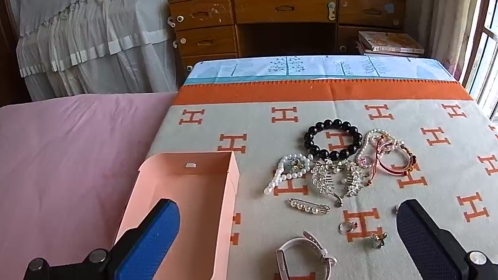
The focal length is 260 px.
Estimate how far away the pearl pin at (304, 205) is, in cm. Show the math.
True size ~ 5.4 cm
Opposite edges: (287, 202), (329, 211)
Size in the image = sqrt((329 - 287)**2 + (211 - 202)**2) = 43 px
Distance = focal length * true size / size in the image = 260 * 5.4 / 43 = 32.7 cm
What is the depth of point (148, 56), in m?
1.197
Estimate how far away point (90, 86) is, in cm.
124.8
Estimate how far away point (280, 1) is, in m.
1.096
